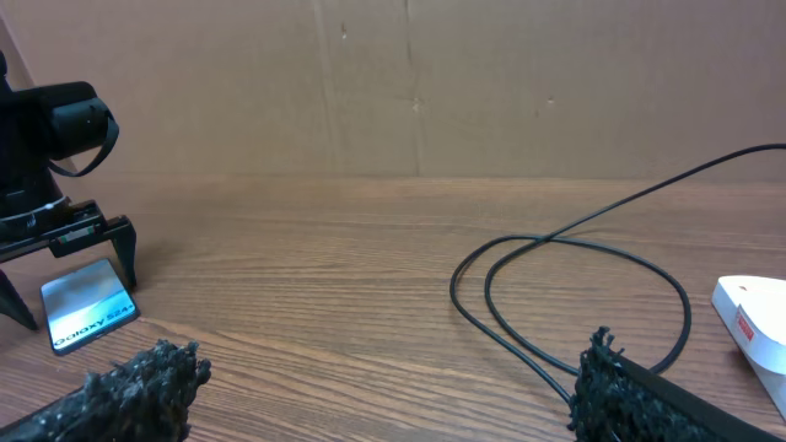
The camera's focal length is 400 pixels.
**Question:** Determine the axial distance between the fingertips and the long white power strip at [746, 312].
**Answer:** 5.7 inches

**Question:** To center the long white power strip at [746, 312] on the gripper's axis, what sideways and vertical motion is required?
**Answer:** right by 9.4 inches, down by 3.8 inches

